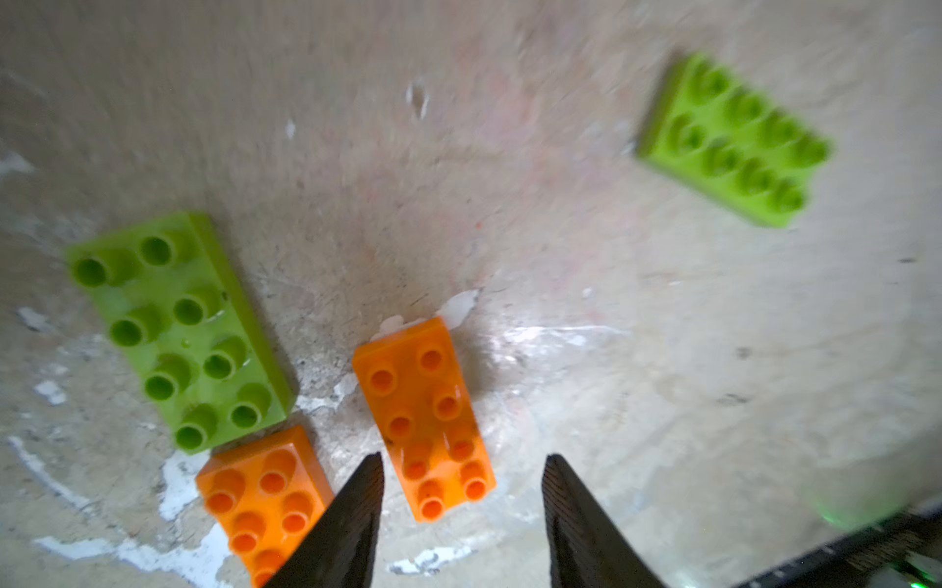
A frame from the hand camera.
[request] Dragging the lime brick @ (177, 330) to the right in the image: toward the centre or away from the centre?
[reply] Toward the centre.
[request] If the gripper drifted off the lime brick @ (177, 330) and ended up over the loose orange brick @ (425, 416), which way did it drift, right or left?
[reply] Right.
